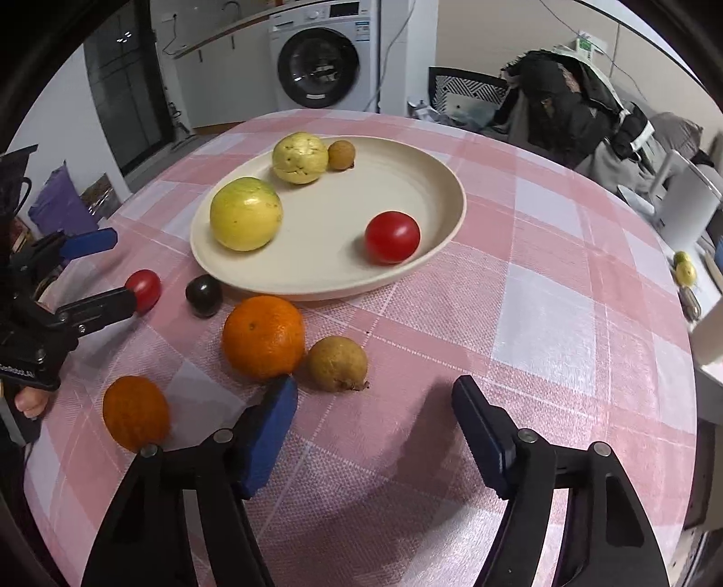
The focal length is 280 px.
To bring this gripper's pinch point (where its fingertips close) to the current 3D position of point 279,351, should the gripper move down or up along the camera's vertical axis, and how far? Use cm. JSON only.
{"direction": "up", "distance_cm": 2.0}

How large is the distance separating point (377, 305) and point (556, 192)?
0.255 metres

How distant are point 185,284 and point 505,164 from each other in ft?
1.126

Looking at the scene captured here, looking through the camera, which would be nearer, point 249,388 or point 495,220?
point 249,388

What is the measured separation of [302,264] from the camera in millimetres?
167

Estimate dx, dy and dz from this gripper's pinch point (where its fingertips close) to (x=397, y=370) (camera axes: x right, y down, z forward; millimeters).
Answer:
(10, -9, 3)

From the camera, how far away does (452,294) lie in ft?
0.514

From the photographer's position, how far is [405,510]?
95mm

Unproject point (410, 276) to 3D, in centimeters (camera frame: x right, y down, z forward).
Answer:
(2.2, -2.2, 16.4)

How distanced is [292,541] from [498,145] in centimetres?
44.1

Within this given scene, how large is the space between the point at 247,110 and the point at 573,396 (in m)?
2.132

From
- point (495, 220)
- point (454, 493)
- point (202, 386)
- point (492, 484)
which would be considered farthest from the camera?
point (495, 220)

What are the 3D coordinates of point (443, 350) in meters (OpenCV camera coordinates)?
(0.035, 0.019, 0.137)

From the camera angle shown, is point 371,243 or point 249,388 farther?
point 371,243

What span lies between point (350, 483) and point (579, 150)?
1.089 m

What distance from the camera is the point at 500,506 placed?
9.2cm

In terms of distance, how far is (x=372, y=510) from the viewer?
0.095 meters

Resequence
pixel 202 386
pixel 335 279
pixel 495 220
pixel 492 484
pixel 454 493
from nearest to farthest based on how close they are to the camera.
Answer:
1. pixel 492 484
2. pixel 454 493
3. pixel 202 386
4. pixel 335 279
5. pixel 495 220

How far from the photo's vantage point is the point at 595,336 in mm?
139

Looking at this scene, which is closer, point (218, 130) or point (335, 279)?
point (335, 279)

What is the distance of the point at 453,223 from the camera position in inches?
6.18

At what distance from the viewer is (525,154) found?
0.958 ft

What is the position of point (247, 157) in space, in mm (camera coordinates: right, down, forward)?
(-159, -195, 281)

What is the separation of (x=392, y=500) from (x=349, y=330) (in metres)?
0.087

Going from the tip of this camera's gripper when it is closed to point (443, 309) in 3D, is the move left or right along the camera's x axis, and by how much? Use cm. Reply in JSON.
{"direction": "right", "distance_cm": 3.8}

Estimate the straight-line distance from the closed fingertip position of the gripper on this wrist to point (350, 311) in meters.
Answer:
0.045

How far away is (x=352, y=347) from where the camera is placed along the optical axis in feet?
0.382
